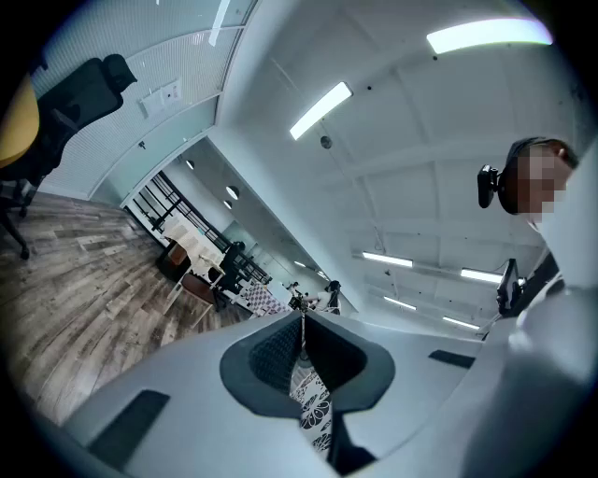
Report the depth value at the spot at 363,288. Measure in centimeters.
I'd say 585.4 cm.
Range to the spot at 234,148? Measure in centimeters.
It's roughly 276.7 cm from the lens.
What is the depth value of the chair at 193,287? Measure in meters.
That's 1.243 m.
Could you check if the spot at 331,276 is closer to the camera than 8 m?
Yep.
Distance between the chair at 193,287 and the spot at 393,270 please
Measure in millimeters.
They're about 5198 mm apart.
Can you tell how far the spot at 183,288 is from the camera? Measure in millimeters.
It's 1105 mm away.
